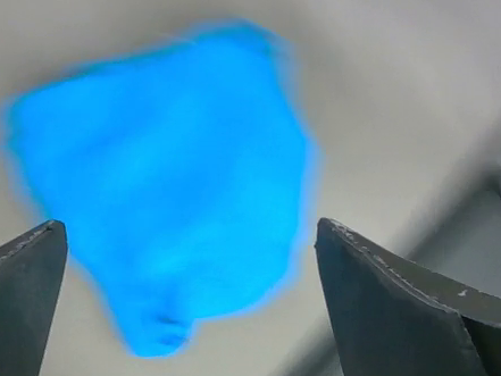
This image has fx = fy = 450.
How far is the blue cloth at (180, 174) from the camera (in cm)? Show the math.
True size: about 24.3 cm
Opposite edges: (127, 58), (243, 310)
Size in the image = sqrt((243 - 127)^2 + (310 - 58)^2) = 277 px
Depth = focal length * true size / size in the image = 450 * 24.3 / 277 = 39.5 cm
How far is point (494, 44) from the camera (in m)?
0.46
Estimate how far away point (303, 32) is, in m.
0.41
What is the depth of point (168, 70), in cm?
36.5
